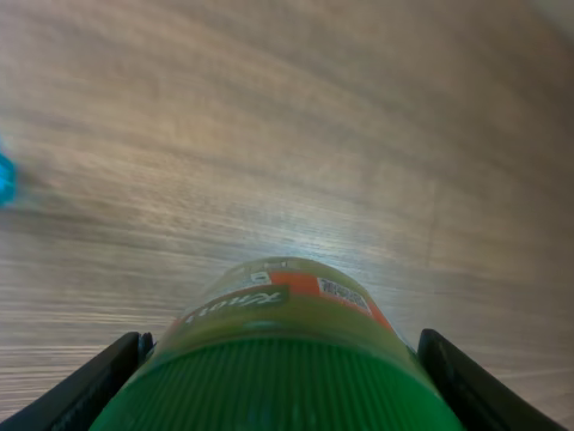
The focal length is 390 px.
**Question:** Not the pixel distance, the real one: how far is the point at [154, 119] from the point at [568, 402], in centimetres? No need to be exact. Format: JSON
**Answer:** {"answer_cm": 72}

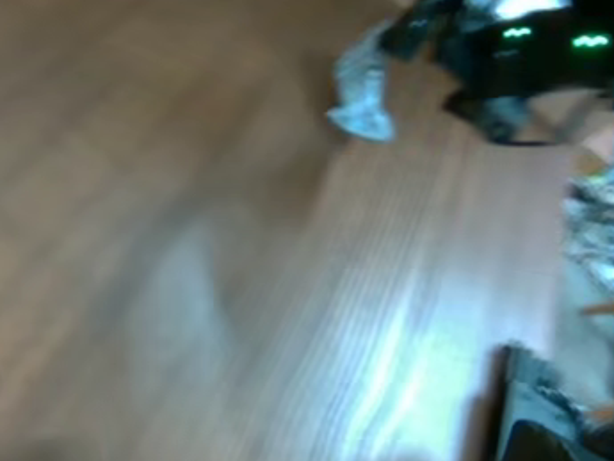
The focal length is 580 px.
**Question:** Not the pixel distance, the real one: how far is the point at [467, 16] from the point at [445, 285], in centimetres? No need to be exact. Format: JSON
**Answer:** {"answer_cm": 26}

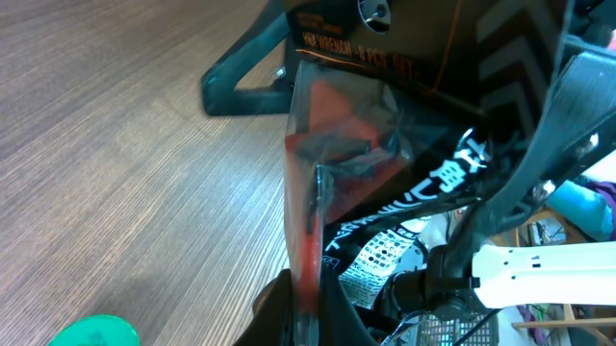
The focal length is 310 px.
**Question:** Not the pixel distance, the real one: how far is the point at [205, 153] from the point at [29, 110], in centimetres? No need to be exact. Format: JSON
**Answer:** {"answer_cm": 20}

